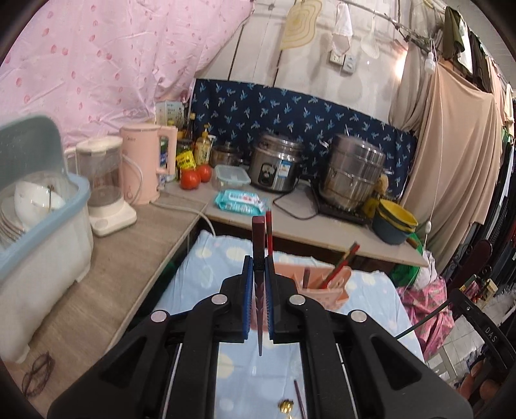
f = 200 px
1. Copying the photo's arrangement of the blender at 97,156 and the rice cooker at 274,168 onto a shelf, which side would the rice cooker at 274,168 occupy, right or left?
right
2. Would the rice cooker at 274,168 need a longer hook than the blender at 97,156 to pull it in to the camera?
yes
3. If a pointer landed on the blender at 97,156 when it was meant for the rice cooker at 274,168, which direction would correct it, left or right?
right
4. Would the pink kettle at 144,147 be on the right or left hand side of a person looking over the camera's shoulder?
left
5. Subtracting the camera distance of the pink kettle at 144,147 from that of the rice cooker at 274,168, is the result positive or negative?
positive
